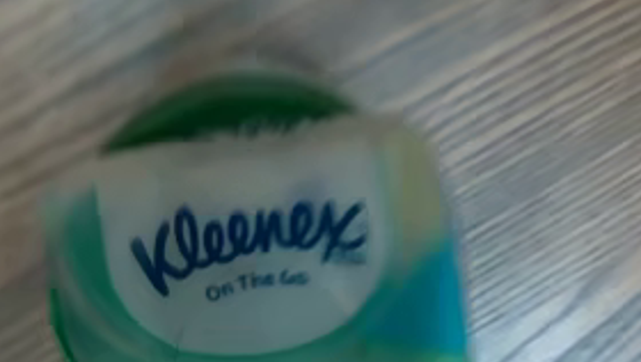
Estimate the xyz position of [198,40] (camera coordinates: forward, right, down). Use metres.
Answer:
(0.194, -0.032, -0.037)

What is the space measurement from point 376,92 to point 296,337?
0.12 meters

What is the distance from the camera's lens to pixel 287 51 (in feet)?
0.65

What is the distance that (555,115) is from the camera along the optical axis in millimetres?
210

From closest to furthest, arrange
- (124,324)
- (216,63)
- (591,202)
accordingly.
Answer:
(124,324), (216,63), (591,202)

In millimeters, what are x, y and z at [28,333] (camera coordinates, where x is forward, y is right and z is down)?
(208, -80, 41)

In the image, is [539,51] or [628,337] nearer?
[539,51]

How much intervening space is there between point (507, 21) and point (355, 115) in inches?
1.94

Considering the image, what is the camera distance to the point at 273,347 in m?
0.10

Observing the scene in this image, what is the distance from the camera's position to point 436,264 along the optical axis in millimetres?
98

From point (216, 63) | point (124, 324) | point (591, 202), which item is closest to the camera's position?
point (124, 324)

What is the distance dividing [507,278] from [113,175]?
151mm

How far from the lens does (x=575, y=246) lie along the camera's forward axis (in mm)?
221

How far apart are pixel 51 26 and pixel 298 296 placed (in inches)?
5.03

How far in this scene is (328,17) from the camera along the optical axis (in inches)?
7.74

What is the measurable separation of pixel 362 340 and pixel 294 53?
11.6 cm

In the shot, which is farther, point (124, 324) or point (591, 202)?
point (591, 202)

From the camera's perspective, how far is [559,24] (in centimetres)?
20.4

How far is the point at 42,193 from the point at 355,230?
0.13m

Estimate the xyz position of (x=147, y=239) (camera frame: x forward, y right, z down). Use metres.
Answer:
(0.095, -0.022, 0.007)

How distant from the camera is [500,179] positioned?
0.699ft

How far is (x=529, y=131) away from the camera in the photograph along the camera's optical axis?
21.0 cm
